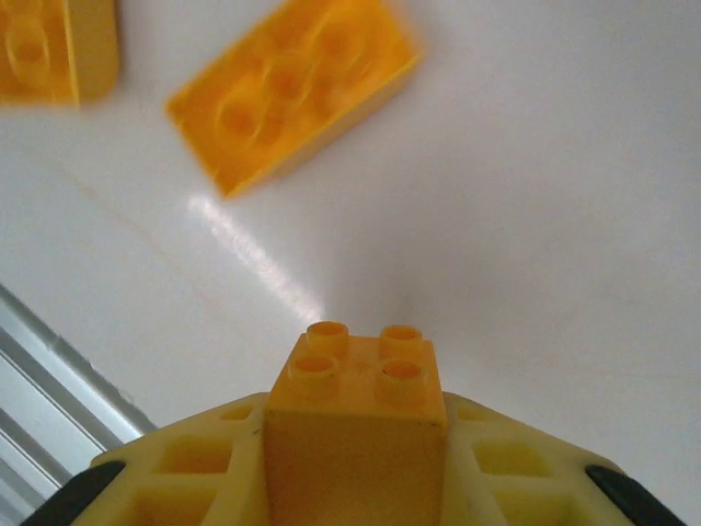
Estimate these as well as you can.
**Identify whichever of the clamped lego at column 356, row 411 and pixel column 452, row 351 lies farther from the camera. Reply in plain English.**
That's pixel column 452, row 351.

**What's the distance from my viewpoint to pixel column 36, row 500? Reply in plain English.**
Its depth is about 17.9 centimeters.

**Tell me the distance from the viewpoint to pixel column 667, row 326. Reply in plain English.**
About 12.6 centimeters.

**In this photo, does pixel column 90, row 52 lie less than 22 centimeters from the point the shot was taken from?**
yes

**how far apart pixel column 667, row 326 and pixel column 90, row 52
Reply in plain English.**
They're about 18.5 centimeters apart.

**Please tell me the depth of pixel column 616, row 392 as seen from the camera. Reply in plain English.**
Roughly 13.2 centimeters from the viewpoint.

